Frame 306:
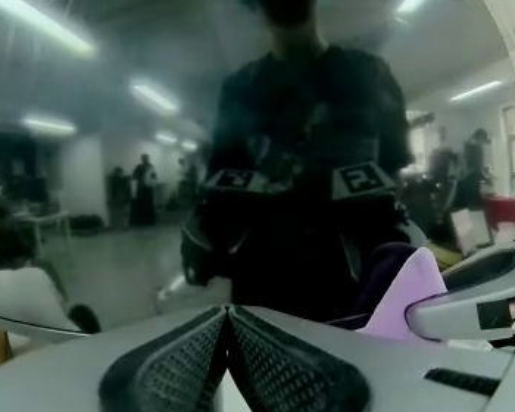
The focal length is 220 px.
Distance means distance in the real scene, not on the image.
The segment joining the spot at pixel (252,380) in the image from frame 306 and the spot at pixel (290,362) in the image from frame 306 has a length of 1.3 inches.
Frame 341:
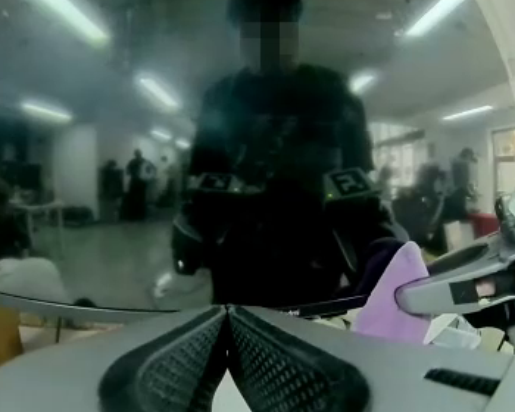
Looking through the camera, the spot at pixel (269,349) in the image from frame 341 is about 3.0 inches away.
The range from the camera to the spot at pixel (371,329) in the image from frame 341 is 8.4 inches.
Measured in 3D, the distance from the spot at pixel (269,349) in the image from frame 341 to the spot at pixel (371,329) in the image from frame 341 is 7.6 inches.
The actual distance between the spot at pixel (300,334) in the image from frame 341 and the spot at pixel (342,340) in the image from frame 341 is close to 0.6 inches.
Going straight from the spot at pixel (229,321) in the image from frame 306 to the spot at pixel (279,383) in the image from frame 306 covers 1.4 inches.
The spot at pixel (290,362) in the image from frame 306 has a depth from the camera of 2.7 inches.
